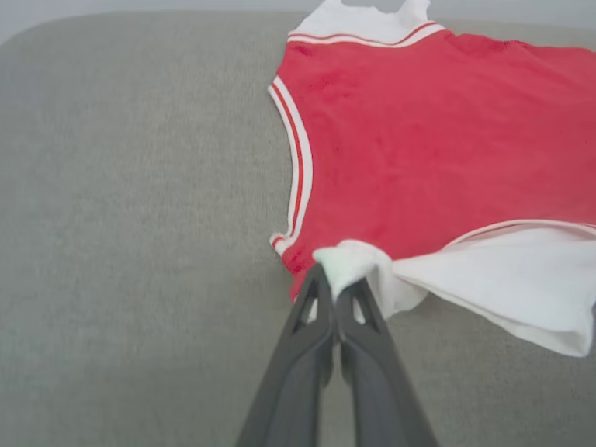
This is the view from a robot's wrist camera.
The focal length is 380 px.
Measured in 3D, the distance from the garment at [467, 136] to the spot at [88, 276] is 0.30 metres.
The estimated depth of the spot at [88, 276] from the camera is 0.26 metres.
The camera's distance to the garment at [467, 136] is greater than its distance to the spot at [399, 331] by 0.06 metres.
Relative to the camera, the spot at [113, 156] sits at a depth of 0.31 metres.
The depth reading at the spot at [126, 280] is 0.26 metres.
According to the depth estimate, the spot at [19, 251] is 0.28 metres from the camera.
